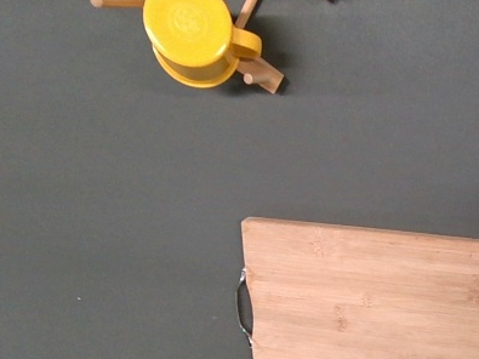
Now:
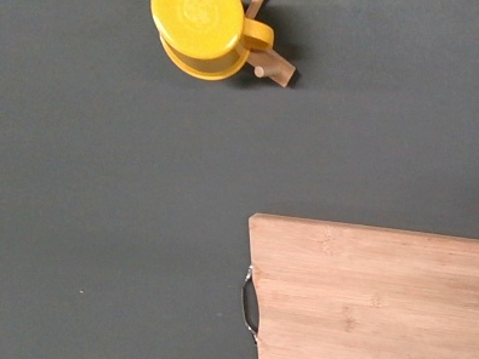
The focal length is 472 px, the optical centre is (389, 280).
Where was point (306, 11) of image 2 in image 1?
[292, 21]
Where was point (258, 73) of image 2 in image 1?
[248, 80]
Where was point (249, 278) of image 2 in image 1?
[242, 280]
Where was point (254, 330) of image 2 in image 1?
[248, 332]
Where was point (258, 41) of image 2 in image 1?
[247, 50]
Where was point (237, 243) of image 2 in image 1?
[230, 246]
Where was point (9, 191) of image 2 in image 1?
[8, 200]
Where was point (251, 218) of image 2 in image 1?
[244, 222]
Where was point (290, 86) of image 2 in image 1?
[279, 93]
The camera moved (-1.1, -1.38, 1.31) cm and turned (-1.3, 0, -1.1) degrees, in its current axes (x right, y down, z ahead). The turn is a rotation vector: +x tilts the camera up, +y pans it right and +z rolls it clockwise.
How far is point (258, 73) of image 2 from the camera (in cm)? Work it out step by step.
Match in image 1: (248, 80)
Lens distortion: small
Corrected for the turn = (248, 80) rotated by (1.3, 0, 1.1) degrees = (251, 65)
Disparity in y = 65 - 73 = -8 px, too small to triangulate
Depth by eye ≈ 41.2 cm
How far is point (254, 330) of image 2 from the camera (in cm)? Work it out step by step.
Match in image 1: (248, 332)
Lens distortion: small
Corrected for the turn = (248, 332) rotated by (1.3, 0, 1.1) degrees = (247, 318)
Disparity in y = 318 - 330 = -12 px
Pixels from centre = 318 - 280 = 38 px
Depth = (focal length × move down - pixels from centre × move ahead) / disparity = (472 × (-1.38) - 38 × 1.31) / (-12) = (-651.36 - 49.78) / (-12) = -701.14 / (-12) = 58.4 cm
